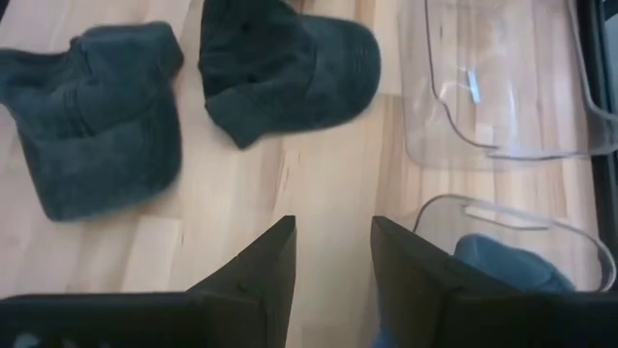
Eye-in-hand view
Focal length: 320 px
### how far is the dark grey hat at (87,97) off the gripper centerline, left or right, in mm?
Should be 208 mm left.

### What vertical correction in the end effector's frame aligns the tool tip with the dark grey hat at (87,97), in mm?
Move 24 mm up.

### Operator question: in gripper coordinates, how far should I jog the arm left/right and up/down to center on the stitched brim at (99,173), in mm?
It's 200 mm left and 42 mm down in the gripper's frame.

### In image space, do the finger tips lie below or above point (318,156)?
In the image, the finger tips are below point (318,156).

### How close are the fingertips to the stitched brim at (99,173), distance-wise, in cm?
About 26.6 cm straight-line.

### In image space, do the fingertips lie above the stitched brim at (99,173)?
No.

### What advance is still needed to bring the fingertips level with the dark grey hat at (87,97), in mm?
Estimated 188 mm.

